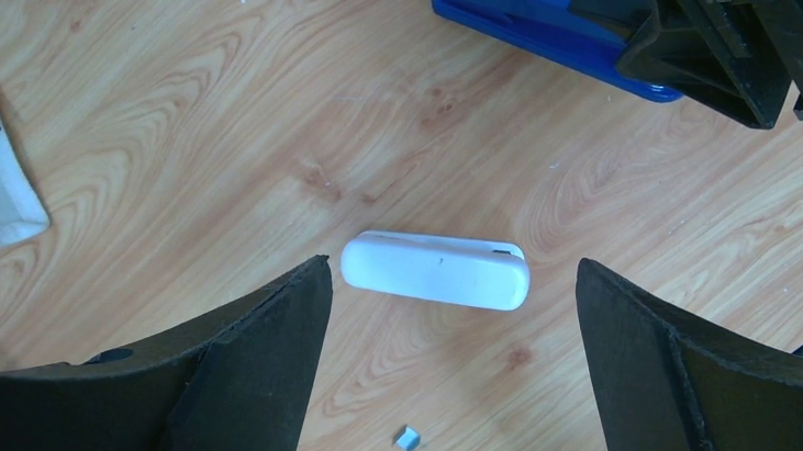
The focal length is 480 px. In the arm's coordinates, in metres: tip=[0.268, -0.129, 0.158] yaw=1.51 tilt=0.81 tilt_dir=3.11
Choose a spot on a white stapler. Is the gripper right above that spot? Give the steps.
White stapler: at (435, 270)
Going straight down, the gripper lands at: (458, 218)
Error right in the image ≈ -0.012 m
Error up in the image ≈ -0.024 m
Image right, in the arm's axes = (cos(yaw), sin(yaw)) = (cos(1.51), sin(1.51)) = (0.061, 0.998)
Image up, in the arm's axes = (-sin(yaw), cos(yaw)) = (-0.998, 0.061)
Move = error right · image right + error up · image up = -0.012 · (0.061, 0.998) + (-0.024) · (-0.998, 0.061) = (0.023, -0.013) m
New position = tip + move = (0.268, -0.129) + (0.023, -0.013) = (0.291, -0.142) m
Distance to move = √(0.023² + (-0.013)²) = 0.026 m
Lined up (within 0.02 m)? 0.026 ≥ 0.02, so no
